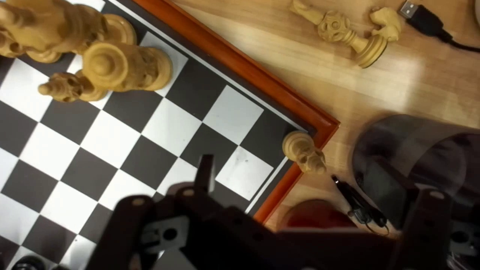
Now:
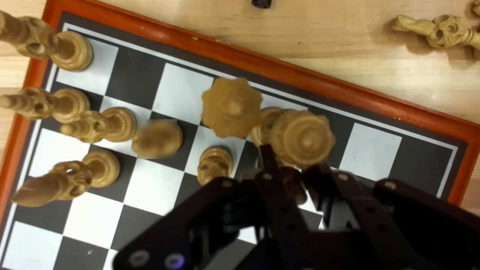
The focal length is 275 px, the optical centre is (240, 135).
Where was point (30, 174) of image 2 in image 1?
out of view
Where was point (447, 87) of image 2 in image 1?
[324, 80]
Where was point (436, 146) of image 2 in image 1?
[288, 124]
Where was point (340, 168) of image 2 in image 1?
[203, 121]
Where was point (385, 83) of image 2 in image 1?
[272, 59]
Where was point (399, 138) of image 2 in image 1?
[261, 109]
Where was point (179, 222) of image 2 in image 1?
on the gripper
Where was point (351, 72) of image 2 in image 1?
[244, 39]
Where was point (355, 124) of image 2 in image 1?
[227, 86]
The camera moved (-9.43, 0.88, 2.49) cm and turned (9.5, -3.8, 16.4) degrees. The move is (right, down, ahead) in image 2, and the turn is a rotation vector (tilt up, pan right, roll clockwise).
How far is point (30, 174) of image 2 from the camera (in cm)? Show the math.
In image 1: out of view, so can't triangulate
Estimated depth ~ 22.2 cm
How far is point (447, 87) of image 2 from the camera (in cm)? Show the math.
In image 1: (324, 80)
Lens distortion: small
Corrected for the turn = (324, 80) rotated by (-9.5, 3.8, -16.4) degrees = (329, 101)
Disparity in x = 329 - 447 = -118 px
Pixels from centre = 329 - 240 = 89 px
Depth = (focal length * move right - pixels from centre * move ahead) / disparity = (275 * (-9.43) - 89 * 2.49) / (-118) = (-2593.25 - 221.61) / (-118) = -2814.86 / (-118) = 23.9 cm
